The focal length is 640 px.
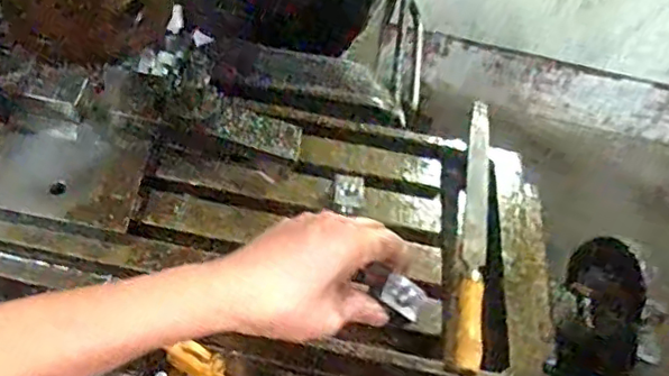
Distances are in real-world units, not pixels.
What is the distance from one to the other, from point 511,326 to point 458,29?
1.406m

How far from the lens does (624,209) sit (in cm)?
195.6

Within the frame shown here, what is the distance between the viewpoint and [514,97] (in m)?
2.004

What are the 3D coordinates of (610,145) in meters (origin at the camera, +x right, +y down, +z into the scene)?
(0.716, -0.111, 1.974)

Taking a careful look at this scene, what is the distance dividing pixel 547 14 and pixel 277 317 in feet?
5.385

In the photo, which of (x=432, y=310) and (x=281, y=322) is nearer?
(x=281, y=322)

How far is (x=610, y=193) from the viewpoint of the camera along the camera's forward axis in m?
1.974

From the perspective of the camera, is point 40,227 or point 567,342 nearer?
point 40,227

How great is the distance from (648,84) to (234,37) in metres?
1.695

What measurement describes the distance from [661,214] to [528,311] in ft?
5.047

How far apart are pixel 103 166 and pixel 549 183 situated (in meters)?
1.717

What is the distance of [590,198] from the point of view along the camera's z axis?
2002 millimetres

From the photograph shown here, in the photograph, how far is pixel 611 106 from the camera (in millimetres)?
2041

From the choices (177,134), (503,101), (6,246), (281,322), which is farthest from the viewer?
(503,101)

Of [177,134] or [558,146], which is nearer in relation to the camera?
[177,134]

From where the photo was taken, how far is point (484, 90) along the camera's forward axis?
78.24 inches

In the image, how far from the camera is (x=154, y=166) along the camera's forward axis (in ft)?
1.731

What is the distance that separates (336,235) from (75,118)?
0.284 metres

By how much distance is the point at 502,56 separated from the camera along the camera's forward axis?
190.3 centimetres

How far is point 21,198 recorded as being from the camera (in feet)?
1.608

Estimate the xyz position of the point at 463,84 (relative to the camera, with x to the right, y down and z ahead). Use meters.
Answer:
(0.334, -0.287, 1.944)

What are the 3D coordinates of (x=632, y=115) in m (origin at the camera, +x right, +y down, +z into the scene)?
(0.795, -0.199, 2.043)

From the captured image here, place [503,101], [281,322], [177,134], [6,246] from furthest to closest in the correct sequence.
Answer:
[503,101] → [177,134] → [6,246] → [281,322]
